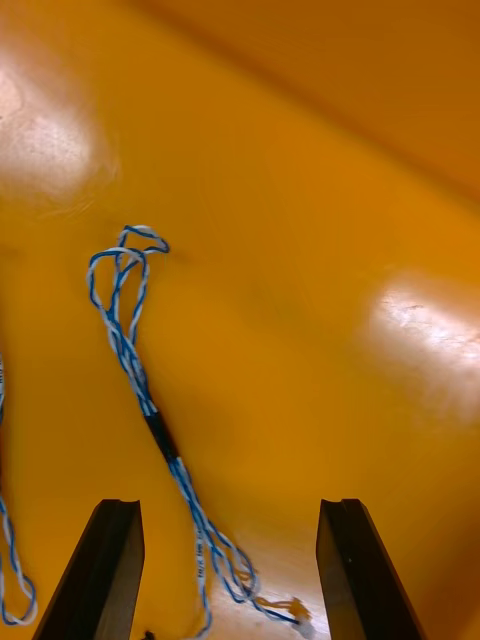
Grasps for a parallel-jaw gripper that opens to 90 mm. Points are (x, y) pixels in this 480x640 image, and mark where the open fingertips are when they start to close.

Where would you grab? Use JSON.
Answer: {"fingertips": [[59, 288], [181, 288]]}

